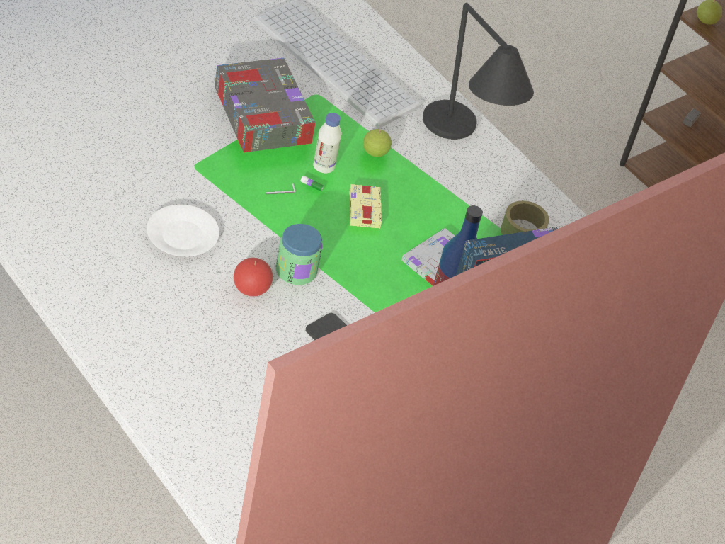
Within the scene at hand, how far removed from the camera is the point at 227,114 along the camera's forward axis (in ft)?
11.454

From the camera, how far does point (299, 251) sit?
3119 millimetres

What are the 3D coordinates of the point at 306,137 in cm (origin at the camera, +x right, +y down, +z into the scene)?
(-12.1, -28.8, 345.8)

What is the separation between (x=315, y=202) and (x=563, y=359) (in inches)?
27.67

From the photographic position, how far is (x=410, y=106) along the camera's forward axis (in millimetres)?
3591

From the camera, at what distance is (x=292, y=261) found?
3.138m

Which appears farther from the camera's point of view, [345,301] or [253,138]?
[253,138]

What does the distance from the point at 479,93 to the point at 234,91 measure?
1.815 feet

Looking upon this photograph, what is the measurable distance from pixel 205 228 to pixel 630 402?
93.4 centimetres

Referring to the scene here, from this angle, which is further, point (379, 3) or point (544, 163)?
point (379, 3)

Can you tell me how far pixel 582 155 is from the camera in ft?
15.815

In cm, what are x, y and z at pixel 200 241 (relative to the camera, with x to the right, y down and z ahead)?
(-32.5, -6.0, 322.4)

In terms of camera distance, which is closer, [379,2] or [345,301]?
[345,301]

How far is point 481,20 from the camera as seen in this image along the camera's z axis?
3346mm

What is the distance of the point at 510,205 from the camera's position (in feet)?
11.067

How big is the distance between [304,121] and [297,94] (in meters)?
0.086

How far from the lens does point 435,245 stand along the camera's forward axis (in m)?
3.304

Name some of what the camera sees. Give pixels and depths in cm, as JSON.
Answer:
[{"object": "jar", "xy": [299, 254], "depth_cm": 312.5}, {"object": "box", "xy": [365, 206], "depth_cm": 334.0}]
